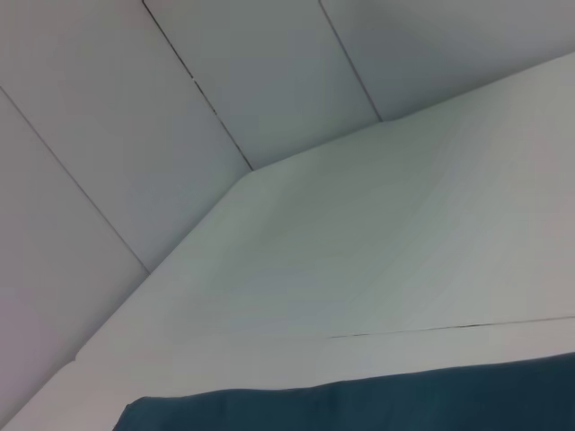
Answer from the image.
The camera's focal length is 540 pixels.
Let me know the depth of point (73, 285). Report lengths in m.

0.967m.

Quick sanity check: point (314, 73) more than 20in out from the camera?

Yes.

